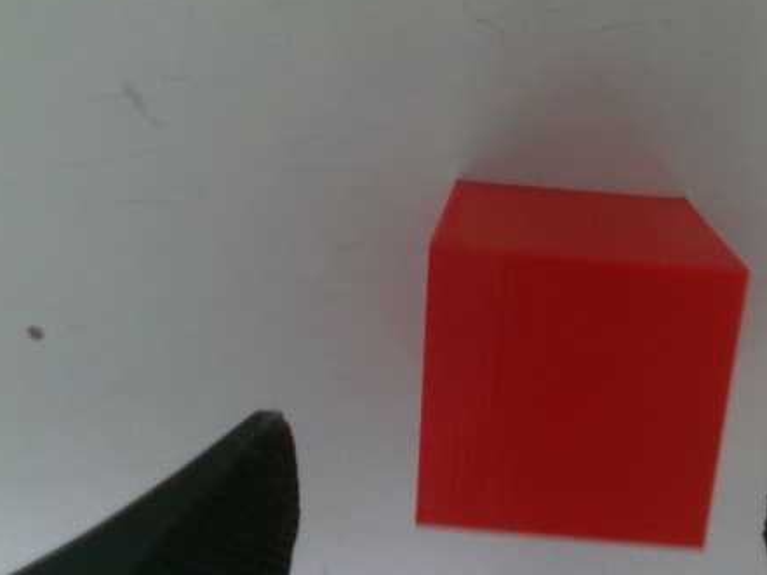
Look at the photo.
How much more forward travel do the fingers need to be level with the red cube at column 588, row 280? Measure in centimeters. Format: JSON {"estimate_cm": 0.9}
